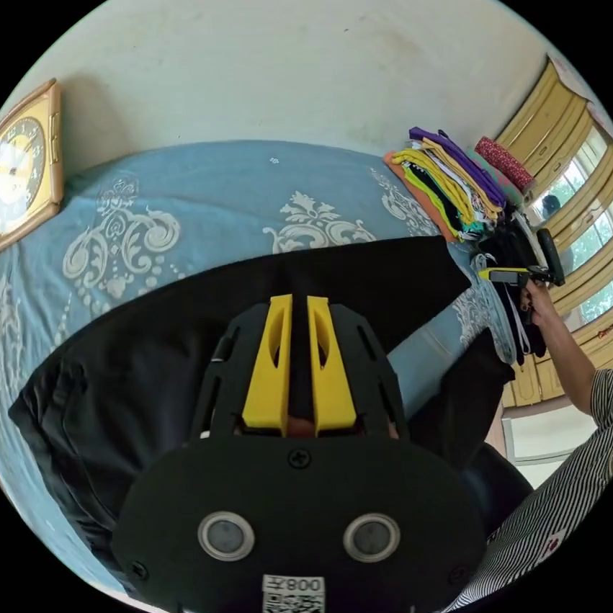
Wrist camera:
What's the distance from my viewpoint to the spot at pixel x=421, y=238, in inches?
Approximately 23.1 inches.
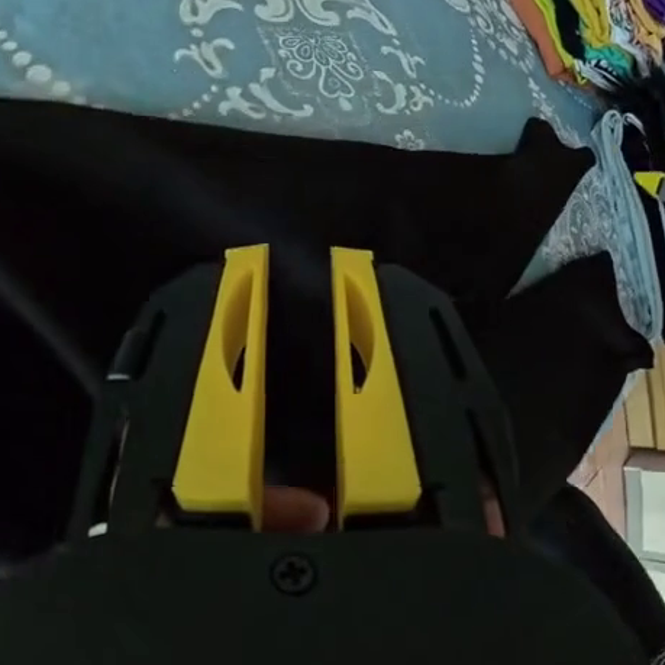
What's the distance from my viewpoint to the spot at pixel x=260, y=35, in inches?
Approximately 13.9 inches.
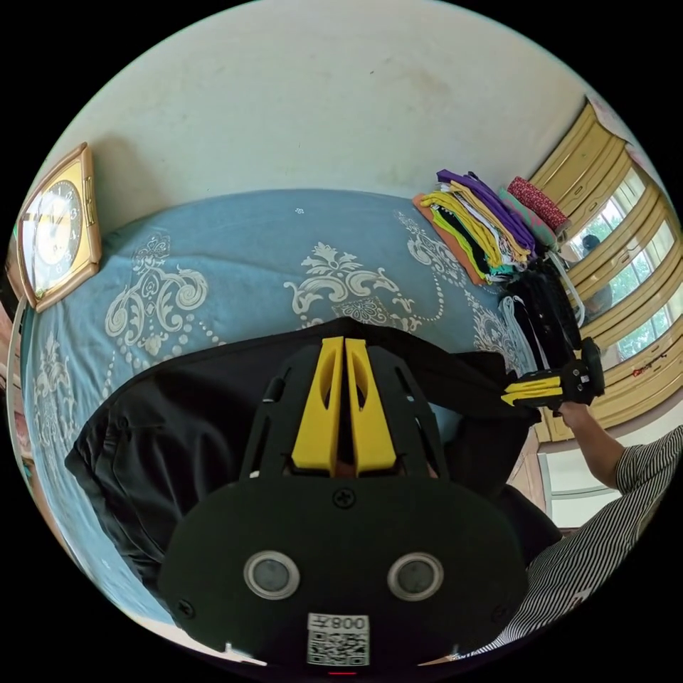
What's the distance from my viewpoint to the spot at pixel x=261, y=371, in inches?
Approximately 12.9 inches.
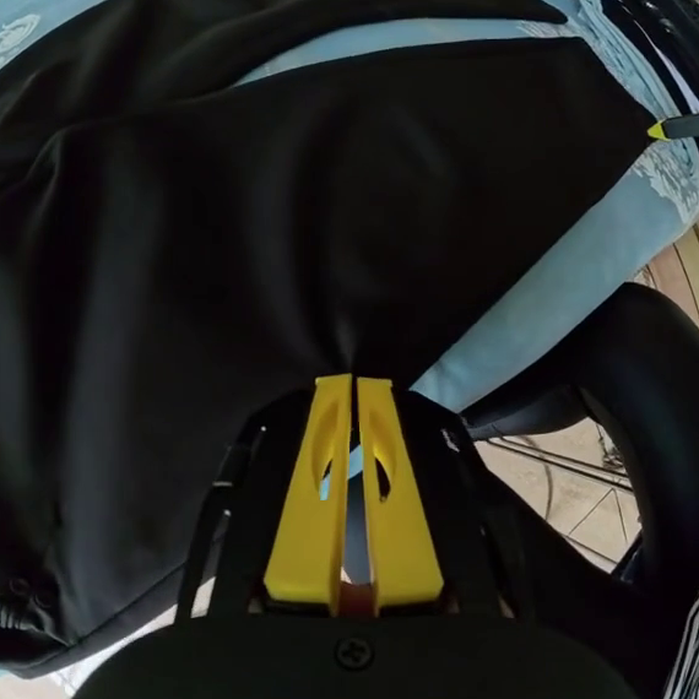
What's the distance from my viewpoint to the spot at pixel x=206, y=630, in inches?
Approximately 1.7 inches.
